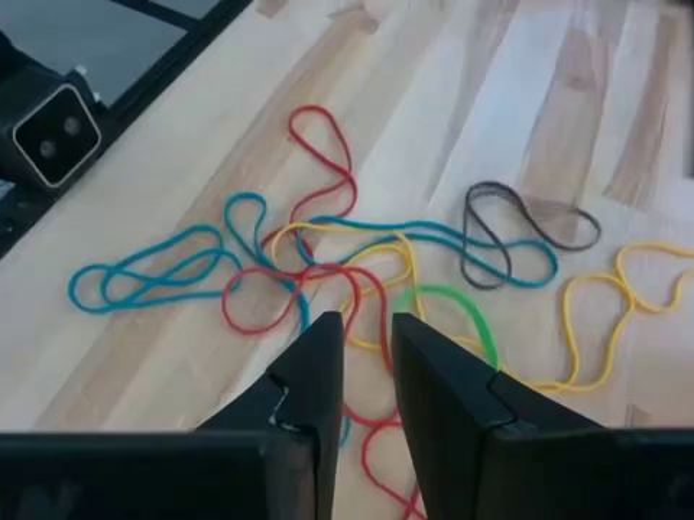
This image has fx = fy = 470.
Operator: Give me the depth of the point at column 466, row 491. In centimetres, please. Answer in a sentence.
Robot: From the lens, the point at column 466, row 491 is about 6.9 cm away.
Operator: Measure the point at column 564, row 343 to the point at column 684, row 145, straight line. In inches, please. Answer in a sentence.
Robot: Measured point to point, the point at column 564, row 343 and the point at column 684, row 145 are 7.7 in apart.
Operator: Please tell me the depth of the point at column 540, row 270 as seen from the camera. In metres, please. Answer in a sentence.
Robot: In this image, the depth of the point at column 540, row 270 is roughly 0.270 m.
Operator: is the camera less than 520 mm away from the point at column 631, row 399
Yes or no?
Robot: yes
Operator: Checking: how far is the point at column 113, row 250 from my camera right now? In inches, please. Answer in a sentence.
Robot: From the viewpoint of this photo, the point at column 113, row 250 is 9.6 in away.
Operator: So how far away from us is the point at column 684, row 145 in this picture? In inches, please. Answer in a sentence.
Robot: The z-distance from the camera to the point at column 684, row 145 is 13.2 in.
